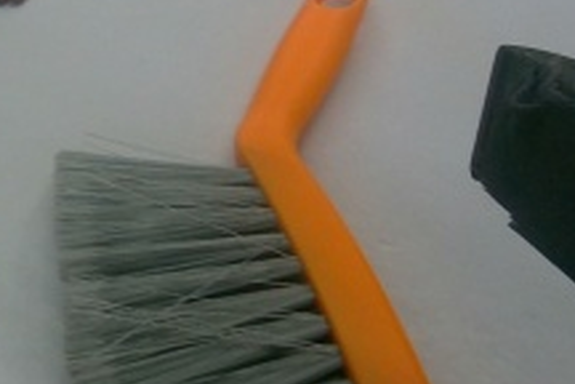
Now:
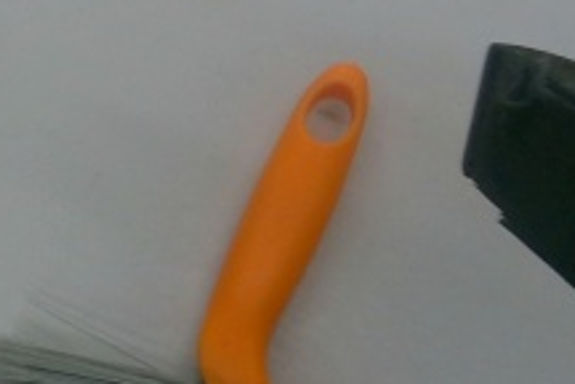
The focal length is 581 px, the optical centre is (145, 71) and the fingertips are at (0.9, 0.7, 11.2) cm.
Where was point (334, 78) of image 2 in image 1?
out of view
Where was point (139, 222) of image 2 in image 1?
[178, 86]
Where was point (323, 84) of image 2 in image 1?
out of view
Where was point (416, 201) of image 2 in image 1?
[422, 59]
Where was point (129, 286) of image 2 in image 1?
[172, 124]
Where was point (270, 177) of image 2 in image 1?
[290, 32]
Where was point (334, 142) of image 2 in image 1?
[344, 8]
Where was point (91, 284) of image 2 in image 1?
[139, 125]
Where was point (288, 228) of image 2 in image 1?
[309, 58]
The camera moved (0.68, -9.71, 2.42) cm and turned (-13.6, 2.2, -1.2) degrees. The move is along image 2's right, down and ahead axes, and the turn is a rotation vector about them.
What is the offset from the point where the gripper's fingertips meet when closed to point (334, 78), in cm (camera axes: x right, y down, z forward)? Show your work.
In image 1: out of view, so can't triangulate
Depth ~ 20.6 cm
Right of the camera = (x - centre x) * depth / focal length = (334 - 145) * 20.6 / 581 = 6.7 cm
Down from the camera = (y - centre y) * depth / focal length = (78 - 71) * 20.6 / 581 = 0.2 cm
From the fingertips = (right, down, depth) - fingertips = (6.7, 0.2, 20.6) - (0.9, 0.7, 11.2) = (5.8, -0.5, 9.4) cm
Would closing now pinch that exact spot? no
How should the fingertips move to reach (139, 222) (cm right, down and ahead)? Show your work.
In image 1: (178, 86)
Lens distortion: small
Corrected for the turn = (178, 86) rotated by (13.6, -2.2, 1.2) degrees = (157, -53)
Parallax in y = -53 - 222 = -275 px
Pixels from centre = -53 - 71 = -124 px
Depth = (focal length * move down - pixels from centre * move ahead) / parallax = (581 * (-9.71) - (-124) * 2.42) / (-275) = (-5641.51 - (-300.08)) / (-275) = -5341.43 / (-275) = 19.4 cm
Right of the camera = (x - centre x) * depth / focal length = (139 - 145) * 19.4 / 581 = -0.2 cm
Down from the camera = (y - centre y) * depth / focal length = (222 - 71) * 19.4 / 581 = 5.0 cm
From the fingertips = (right, down, depth) - fingertips = (-0.2, 5.0, 19.4) - (0.9, 0.7, 11.2) = (-1.1, 4.3, 8.2) cm
Would closing now pinch that exact spot? no
